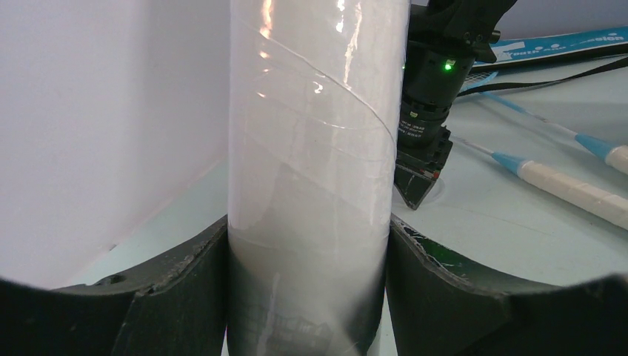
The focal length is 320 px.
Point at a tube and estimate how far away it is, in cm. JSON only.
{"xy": [319, 50], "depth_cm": 8.7}
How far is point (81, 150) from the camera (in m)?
0.549
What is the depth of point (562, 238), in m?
0.321
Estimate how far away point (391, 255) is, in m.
0.119
